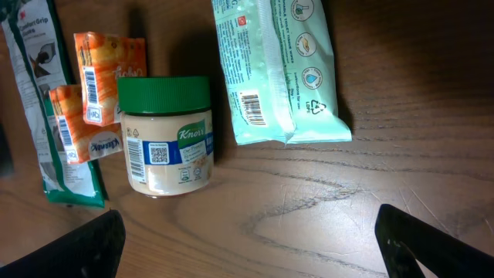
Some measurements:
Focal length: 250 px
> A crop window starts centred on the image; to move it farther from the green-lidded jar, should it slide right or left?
right
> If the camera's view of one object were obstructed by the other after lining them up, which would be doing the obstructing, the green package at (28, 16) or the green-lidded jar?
the green-lidded jar
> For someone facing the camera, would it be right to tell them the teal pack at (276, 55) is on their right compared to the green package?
no
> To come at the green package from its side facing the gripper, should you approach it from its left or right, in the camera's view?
right
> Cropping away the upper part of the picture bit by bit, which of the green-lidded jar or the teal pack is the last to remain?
the green-lidded jar
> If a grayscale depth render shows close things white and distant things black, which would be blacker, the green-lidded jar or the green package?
the green package
